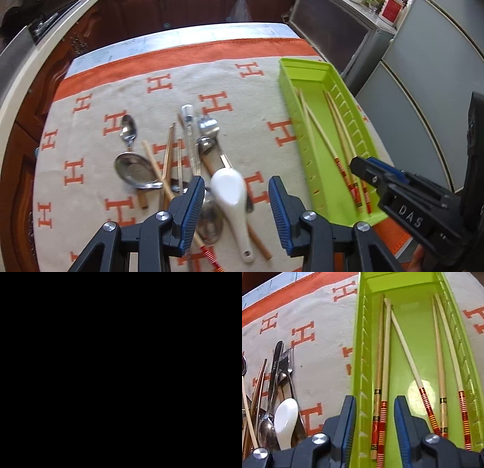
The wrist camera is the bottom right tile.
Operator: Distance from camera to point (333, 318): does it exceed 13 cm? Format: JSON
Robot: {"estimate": true}
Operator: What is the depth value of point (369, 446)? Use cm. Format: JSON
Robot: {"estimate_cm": 18}
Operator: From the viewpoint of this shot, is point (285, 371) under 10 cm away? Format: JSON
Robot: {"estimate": false}
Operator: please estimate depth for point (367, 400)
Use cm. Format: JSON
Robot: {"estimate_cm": 20}
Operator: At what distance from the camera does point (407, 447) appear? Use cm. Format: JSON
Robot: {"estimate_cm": 8}
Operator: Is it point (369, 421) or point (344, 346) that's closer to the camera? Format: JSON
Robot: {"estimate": "point (369, 421)"}
